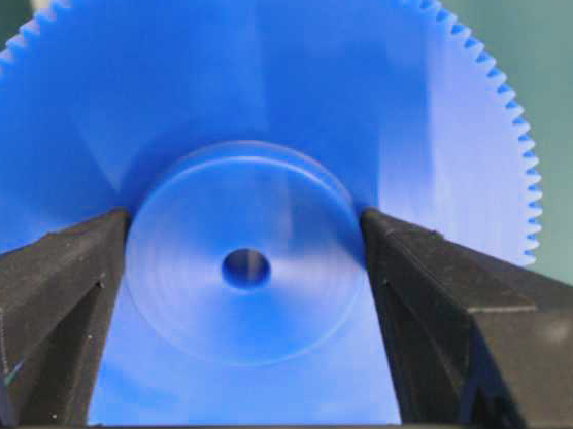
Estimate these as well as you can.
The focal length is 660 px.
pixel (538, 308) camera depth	97 mm
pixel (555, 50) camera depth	259 mm
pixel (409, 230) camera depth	140 mm
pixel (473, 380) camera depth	95 mm
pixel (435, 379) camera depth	127 mm
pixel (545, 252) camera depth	267 mm
